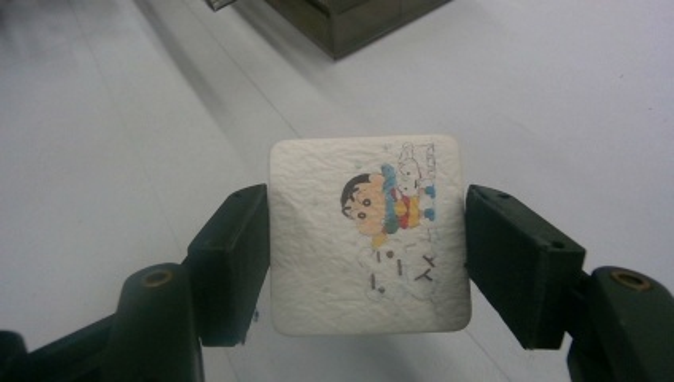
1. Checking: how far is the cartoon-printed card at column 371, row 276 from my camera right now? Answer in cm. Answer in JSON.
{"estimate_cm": 9.1}
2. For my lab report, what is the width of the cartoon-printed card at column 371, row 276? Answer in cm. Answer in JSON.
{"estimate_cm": 5.1}
